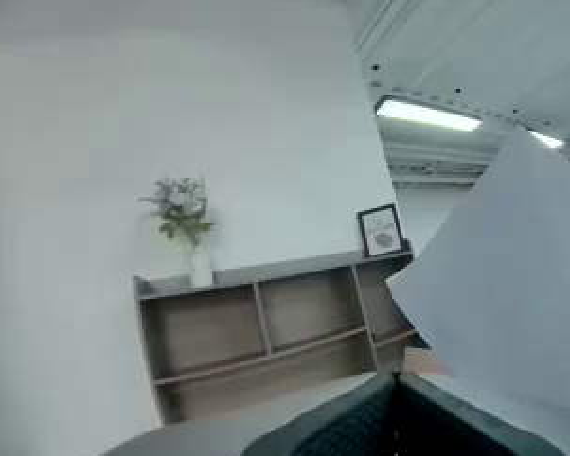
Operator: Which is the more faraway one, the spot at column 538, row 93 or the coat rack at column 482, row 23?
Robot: The camera can't see the coat rack from here.
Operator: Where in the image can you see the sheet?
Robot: column 563, row 305
